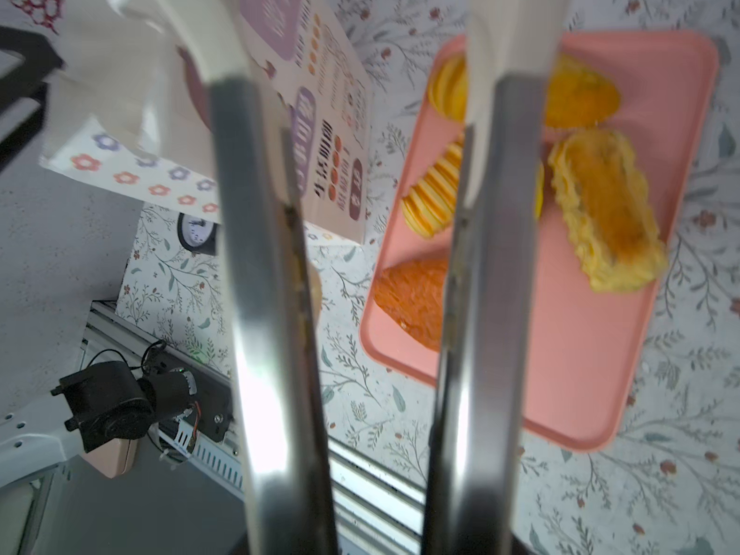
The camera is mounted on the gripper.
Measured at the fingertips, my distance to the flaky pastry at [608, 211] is 11 inches.
